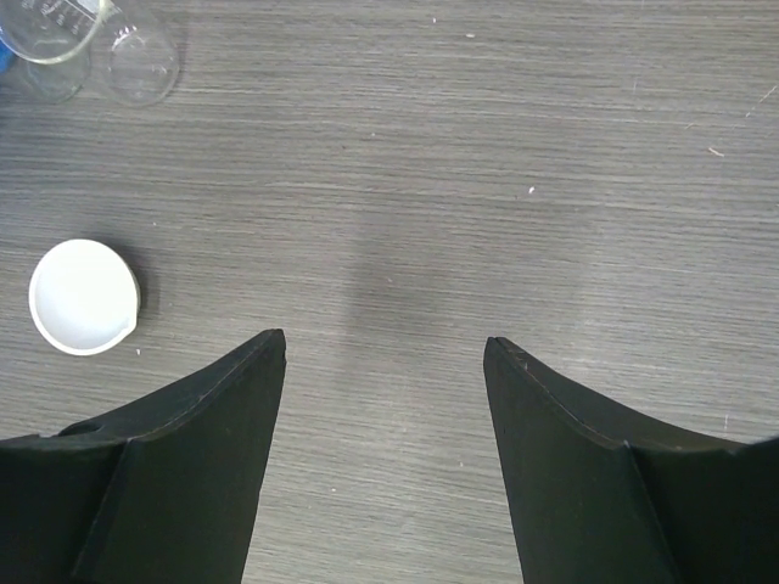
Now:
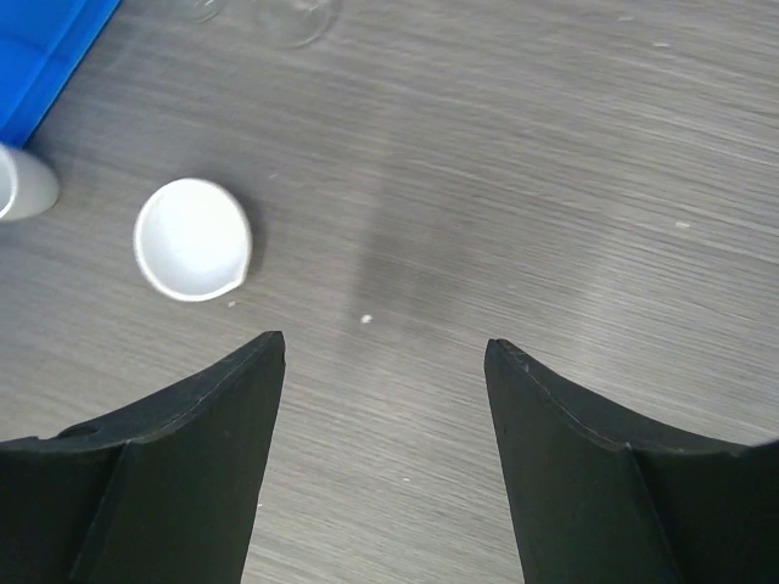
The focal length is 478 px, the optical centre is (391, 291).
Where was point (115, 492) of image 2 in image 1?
on the gripper
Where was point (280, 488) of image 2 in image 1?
hidden
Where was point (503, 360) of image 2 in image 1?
on the gripper
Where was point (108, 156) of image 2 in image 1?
[2, 236]
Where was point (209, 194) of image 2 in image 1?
[93, 250]
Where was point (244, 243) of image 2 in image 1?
[133, 291]
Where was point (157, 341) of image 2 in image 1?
[75, 402]
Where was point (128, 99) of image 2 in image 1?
[12, 181]
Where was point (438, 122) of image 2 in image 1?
[291, 144]
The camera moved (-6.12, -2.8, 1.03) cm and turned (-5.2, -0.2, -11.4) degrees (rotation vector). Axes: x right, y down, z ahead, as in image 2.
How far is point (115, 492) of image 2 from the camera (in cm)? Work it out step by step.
Same point in image 1: it moves with the camera, so can't triangulate
Depth by eye ≈ 5.9 cm
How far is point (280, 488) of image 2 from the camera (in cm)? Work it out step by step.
Same point in image 1: hidden, so can't triangulate
Depth by eye ≈ 28.8 cm
